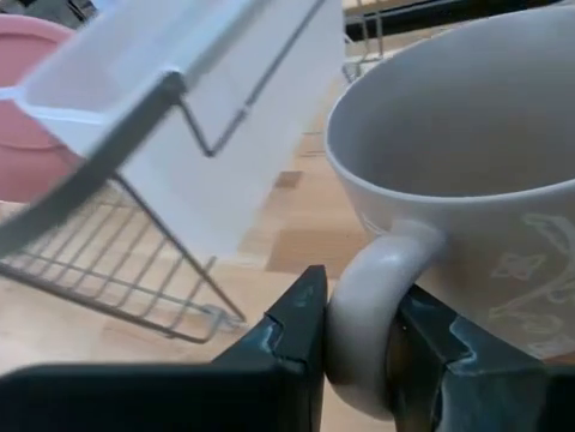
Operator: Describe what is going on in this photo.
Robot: A dark gripper is holding a pale mug by its handle above a light wooden surface. To the left is a metal wire rack with a white plastic container, and a pink round object is behind it.
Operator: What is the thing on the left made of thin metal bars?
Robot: It is a metal wire rack.
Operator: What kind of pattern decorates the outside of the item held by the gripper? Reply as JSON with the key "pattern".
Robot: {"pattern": "floral"}
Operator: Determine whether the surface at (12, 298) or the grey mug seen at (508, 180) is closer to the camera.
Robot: The grey mug seen at (508, 180).
